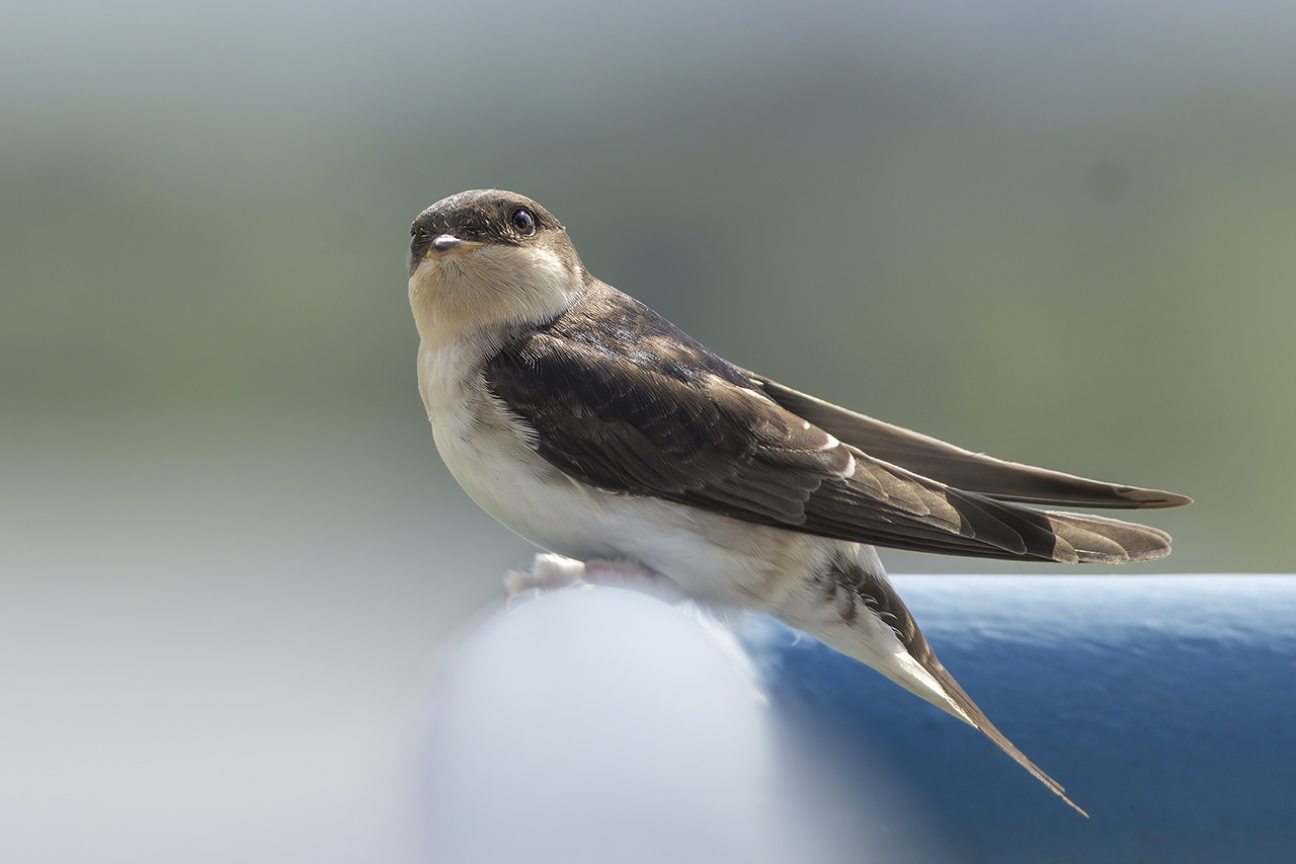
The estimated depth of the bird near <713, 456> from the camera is 23.8cm.
